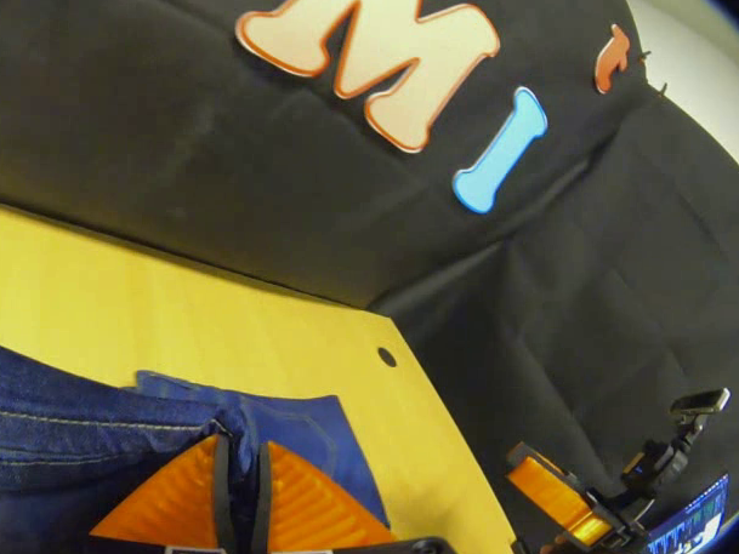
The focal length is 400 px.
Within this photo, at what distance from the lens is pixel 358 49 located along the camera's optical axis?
36.2 centimetres

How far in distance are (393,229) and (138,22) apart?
21.11 inches

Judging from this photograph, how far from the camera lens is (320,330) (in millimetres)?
664

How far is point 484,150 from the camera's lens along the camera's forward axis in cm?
61.4

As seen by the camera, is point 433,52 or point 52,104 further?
point 433,52

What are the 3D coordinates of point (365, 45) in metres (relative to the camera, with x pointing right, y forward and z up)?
(0.018, 0.363, 0.288)

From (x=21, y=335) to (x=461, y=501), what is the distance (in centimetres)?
67.6

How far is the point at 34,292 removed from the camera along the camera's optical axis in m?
0.285

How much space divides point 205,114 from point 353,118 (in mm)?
180

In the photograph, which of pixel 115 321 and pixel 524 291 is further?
pixel 524 291

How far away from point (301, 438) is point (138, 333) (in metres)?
0.218

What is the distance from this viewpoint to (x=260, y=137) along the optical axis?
1.315ft

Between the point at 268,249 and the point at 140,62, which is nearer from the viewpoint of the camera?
the point at 140,62

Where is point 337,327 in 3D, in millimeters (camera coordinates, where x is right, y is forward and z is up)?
(-57, 715, -107)

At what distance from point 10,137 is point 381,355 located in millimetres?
718

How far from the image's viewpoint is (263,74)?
1.110 feet

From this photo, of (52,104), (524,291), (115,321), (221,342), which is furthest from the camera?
(524,291)

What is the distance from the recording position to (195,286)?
0.505 metres

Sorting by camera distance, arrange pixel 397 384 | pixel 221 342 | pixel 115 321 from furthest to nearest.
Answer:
pixel 397 384
pixel 221 342
pixel 115 321

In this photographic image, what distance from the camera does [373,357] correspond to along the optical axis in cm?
72.2

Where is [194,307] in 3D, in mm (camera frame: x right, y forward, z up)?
(-227, 470, -46)

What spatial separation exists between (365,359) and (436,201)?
34.2 centimetres

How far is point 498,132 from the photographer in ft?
1.935
